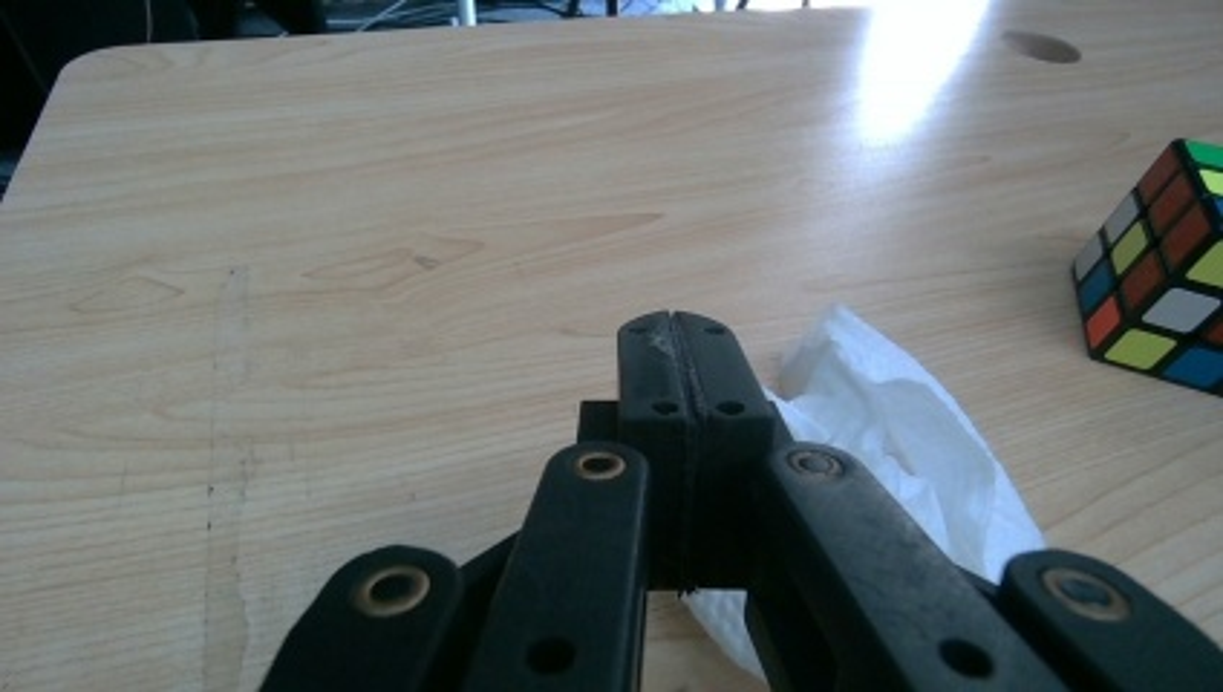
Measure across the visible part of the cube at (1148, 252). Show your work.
Physical size ≈ 7.2 cm
Edge pixels: (1148, 168), (1148, 373)
Size in pixels = 373 - 168 = 205 px
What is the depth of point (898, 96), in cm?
34.0
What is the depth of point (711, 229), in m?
0.249
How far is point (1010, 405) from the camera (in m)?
0.199
